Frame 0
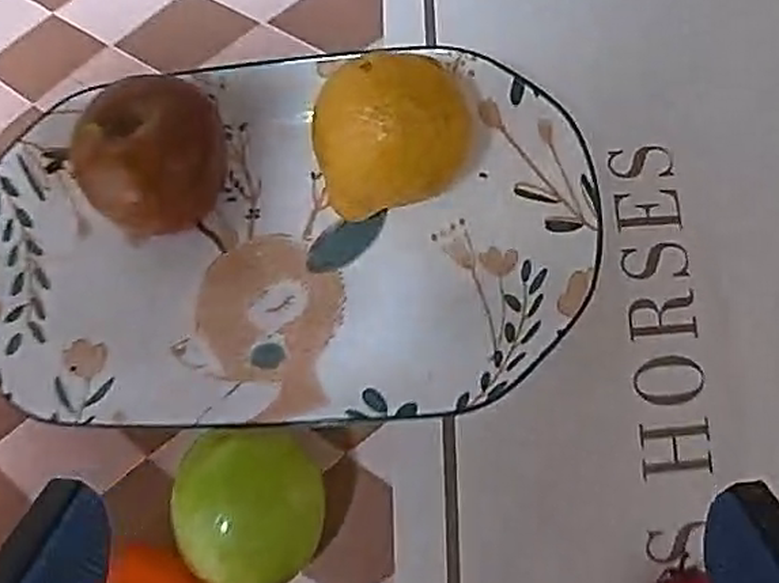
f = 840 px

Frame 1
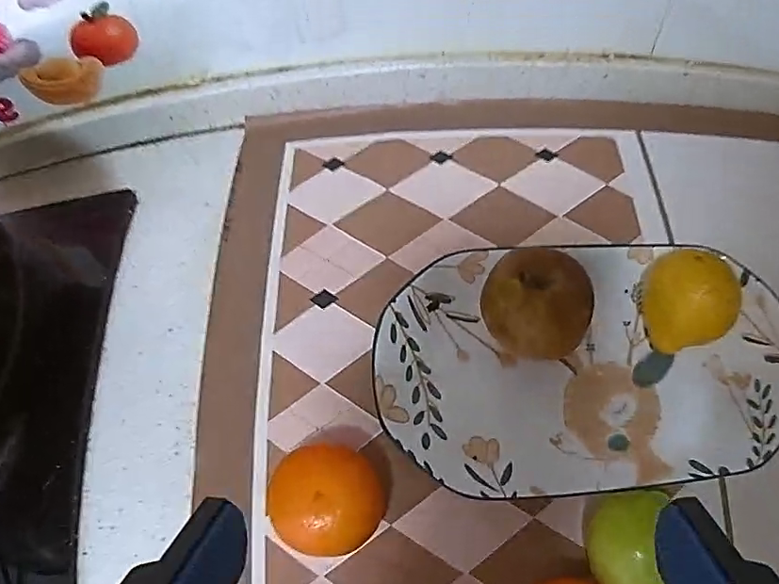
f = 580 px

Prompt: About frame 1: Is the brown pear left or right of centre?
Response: Right

